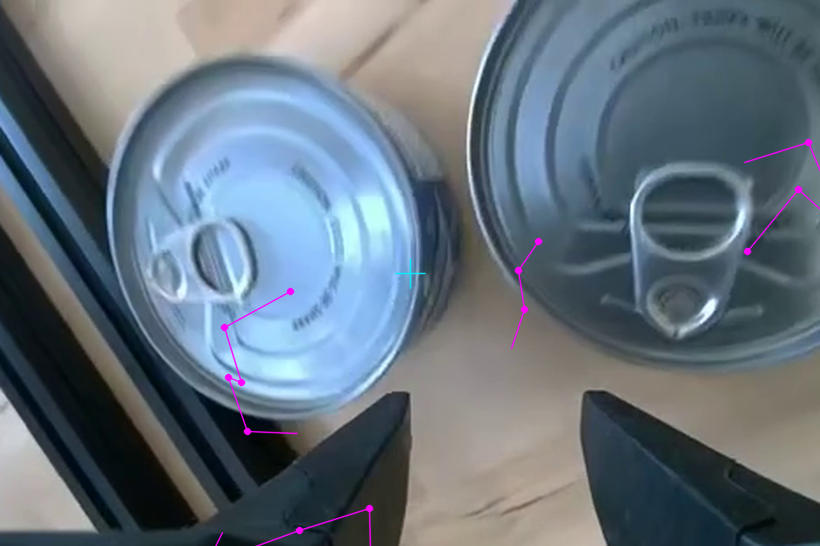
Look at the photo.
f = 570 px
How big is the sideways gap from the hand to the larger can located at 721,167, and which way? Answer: 3.7 centimeters right
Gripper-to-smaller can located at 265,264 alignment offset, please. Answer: 5.4 centimeters left, then 2.2 centimeters up
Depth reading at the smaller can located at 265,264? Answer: 13.4 centimeters
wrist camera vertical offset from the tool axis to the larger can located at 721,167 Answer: 4.7 centimeters up
